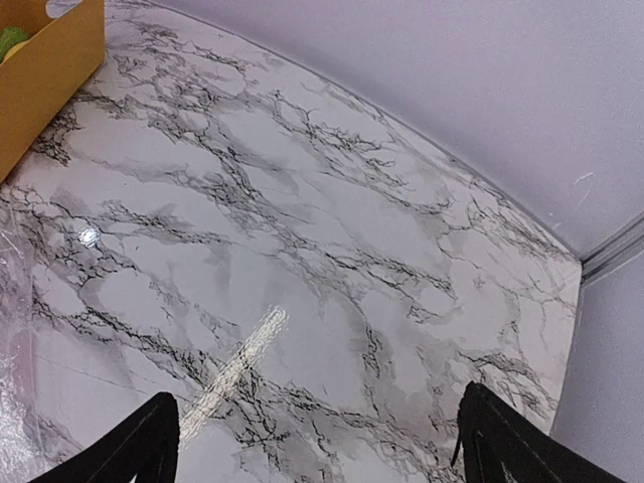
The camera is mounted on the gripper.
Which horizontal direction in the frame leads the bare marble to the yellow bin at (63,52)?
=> left
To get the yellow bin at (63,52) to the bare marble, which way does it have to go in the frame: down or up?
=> down
